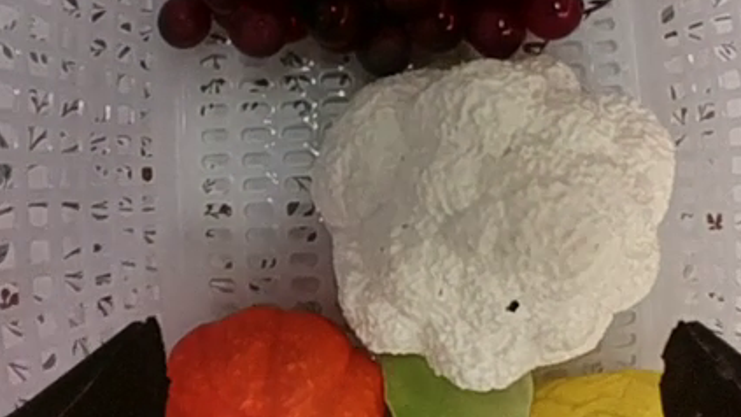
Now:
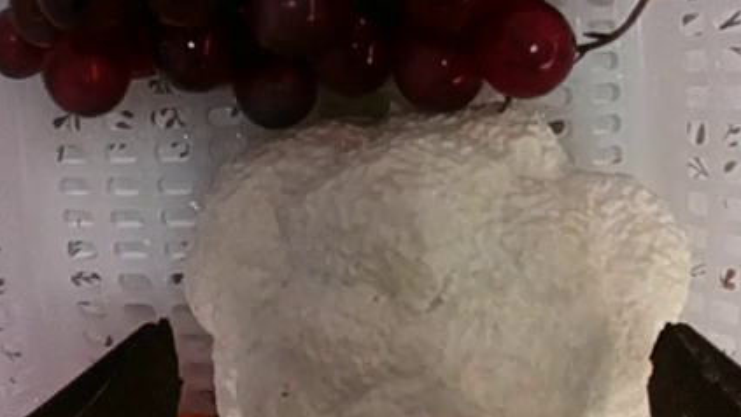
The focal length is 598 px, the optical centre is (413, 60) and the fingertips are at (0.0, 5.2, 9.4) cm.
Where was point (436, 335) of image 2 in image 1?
[509, 170]
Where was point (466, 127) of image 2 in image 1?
[516, 61]
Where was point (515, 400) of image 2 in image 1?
[565, 211]
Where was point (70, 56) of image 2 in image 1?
[251, 14]
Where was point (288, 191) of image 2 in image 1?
[403, 100]
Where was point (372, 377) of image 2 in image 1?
[469, 202]
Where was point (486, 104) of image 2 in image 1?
[526, 53]
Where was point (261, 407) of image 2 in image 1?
[388, 238]
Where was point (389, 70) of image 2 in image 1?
[463, 31]
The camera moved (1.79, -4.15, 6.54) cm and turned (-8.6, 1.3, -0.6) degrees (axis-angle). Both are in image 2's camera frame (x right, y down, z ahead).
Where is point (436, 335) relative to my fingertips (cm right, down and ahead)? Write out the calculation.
Match in image 1: (509, 170)
Lens distortion: significant, but it mostly cancels in the depth
With the camera's turn undone = (509, 170) rotated by (8.6, -1.3, 0.6) degrees = (493, 80)
Shift in y = 80 - 335 = -255 px
Pixels from centre = 80 - 60 = 20 px
Depth = (focal length * move down - pixels from centre * move ahead) / shift = (598 * (-4.15) - 20 * 6.54) / (-255) = (-2481.7 - 130.8) / (-255) = -2612.5 / (-255) = 10.2 cm
Right of the camera: about 0.4 cm
Down from the camera: about 5.1 cm
Offset = (right, down, depth) - fingertips = (0.4, 5.1, 10.2) - (0.0, 5.2, 9.4) = (0.4, -0.1, 0.8) cm
Between the fingers? maybe
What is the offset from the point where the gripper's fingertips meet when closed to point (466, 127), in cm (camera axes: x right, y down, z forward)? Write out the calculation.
Match in image 1: (516, 61)
Lens distortion: small
With the camera's turn undone = (516, 61) rotated by (8.6, -1.3, 0.6) degrees = (504, -28)
Shift in y = -28 - 127 = -155 px
Pixels from centre = -28 - 60 = -88 px
Depth = (focal length * move down - pixels from centre * move ahead) / shift = (598 * (-4.15) - (-88) * 6.54) / (-155) = (-2481.7 - (-575.52)) / (-155) = -1906.18 / (-155) = 12.3 cm
Right of the camera = (x - centre x) * depth / focal length = (466 - 413) * 12.3 / 598 = 1.1 cm
Down from the camera = (y - centre y) * depth / focal length = (127 - 60) * 12.3 / 598 = 1.4 cm
Offset = (right, down, depth) - fingertips = (1.1, 1.4, 12.3) - (0.0, 5.2, 9.4) = (1.1, -3.8, 2.9) cm
Between the fingers? no
